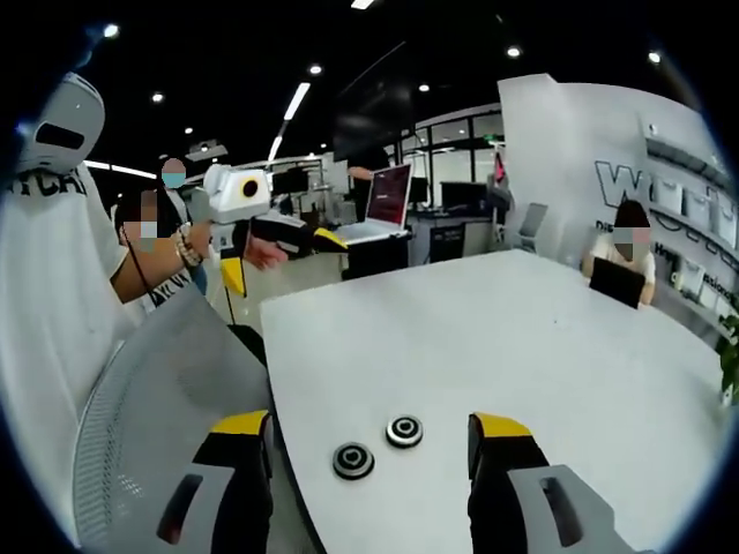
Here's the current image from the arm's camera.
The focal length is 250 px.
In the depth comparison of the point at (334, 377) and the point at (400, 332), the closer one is the point at (334, 377).
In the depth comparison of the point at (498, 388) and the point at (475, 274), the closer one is the point at (498, 388).
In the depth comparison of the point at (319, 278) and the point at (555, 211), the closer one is the point at (555, 211).
